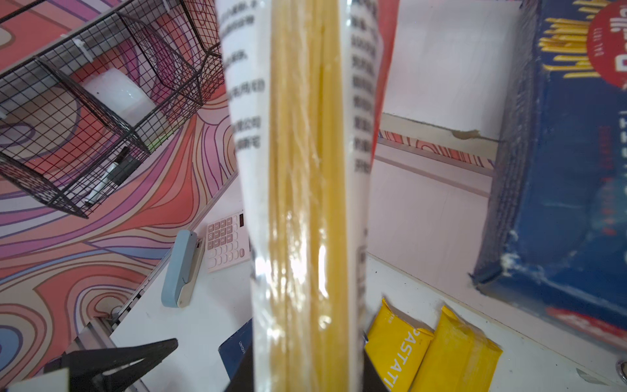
### Estimate the offset from the camera to the light blue stapler in cm, expressed along x right, y down, z forward.
-24.8, 11.3, 48.6

